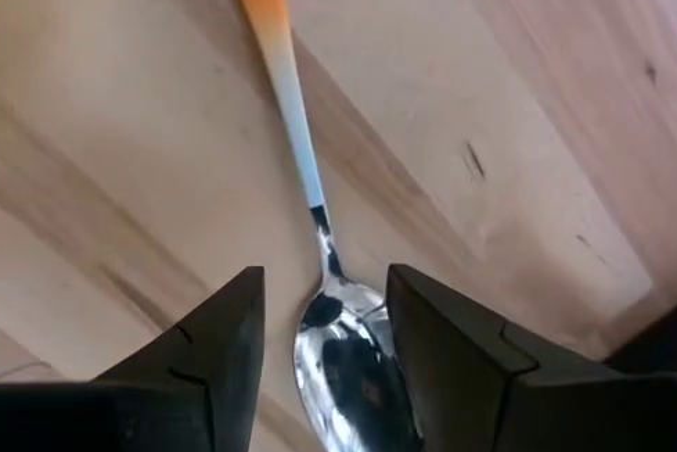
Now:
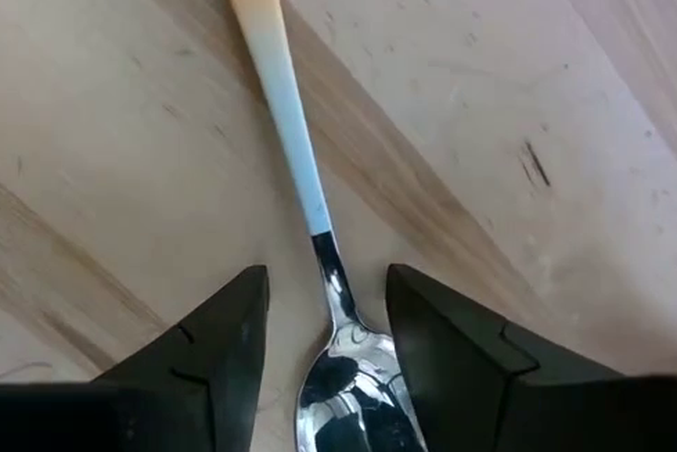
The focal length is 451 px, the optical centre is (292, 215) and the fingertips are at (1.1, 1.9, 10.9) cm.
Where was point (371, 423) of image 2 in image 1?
[355, 349]
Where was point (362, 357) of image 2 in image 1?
[345, 299]
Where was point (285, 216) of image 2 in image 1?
[290, 196]
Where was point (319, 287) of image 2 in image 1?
[313, 250]
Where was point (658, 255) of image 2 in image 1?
[561, 228]
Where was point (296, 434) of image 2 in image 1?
[294, 359]
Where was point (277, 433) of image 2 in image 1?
[277, 365]
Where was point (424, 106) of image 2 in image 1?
[393, 115]
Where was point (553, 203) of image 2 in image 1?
[486, 188]
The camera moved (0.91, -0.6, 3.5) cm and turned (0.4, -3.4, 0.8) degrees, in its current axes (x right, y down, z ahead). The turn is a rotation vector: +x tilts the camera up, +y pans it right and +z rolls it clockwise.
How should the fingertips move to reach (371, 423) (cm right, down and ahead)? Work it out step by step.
In image 1: (355, 349)
Lens distortion: small
Corrected for the turn = (355, 349) rotated by (-0.4, 3.4, -0.8) degrees = (385, 353)
Shift in y = 353 - 423 = -70 px
Pixels from centre = 353 - 215 = 138 px
Depth = (focal length * move down - pixels from centre * move ahead) / shift = (451 * (-0.6) - 138 * 3.5) / (-70) = (-270.6 - 483) / (-70) = -753.6 / (-70) = 10.8 cm
Right of the camera = (x - centre x) * depth / focal length = (371 - 292) * 10.8 / 451 = 1.9 cm
Down from the camera = (y - centre y) * depth / focal length = (423 - 215) * 10.8 / 451 = 5.0 cm
From the fingertips = (right, down, depth) - fingertips = (1.9, 5.0, 10.8) - (1.1, 1.9, 10.9) = (0.8, 3.1, -0.1) cm
Between the fingers? no
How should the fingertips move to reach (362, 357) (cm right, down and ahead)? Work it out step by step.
In image 1: (345, 299)
Lens distortion: small
Corrected for the turn = (345, 299) rotated by (-0.4, 3.4, -0.8) degrees = (374, 302)
Shift in y = 302 - 357 = -55 px
Pixels from centre = 302 - 215 = 87 px
Depth = (focal length * move down - pixels from centre * move ahead) / shift = (451 * (-0.6) - 87 * 3.5) / (-55) = (-270.6 - 304.5) / (-55) = -575.1 / (-55) = 10.5 cm
Right of the camera = (x - centre x) * depth / focal length = (362 - 292) * 10.5 / 451 = 1.6 cm
Down from the camera = (y - centre y) * depth / focal length = (357 - 215) * 10.5 / 451 = 3.3 cm
From the fingertips = (right, down, depth) - fingertips = (1.6, 3.3, 10.5) - (1.1, 1.9, 10.9) = (0.5, 1.4, -0.4) cm
Between the fingers? maybe
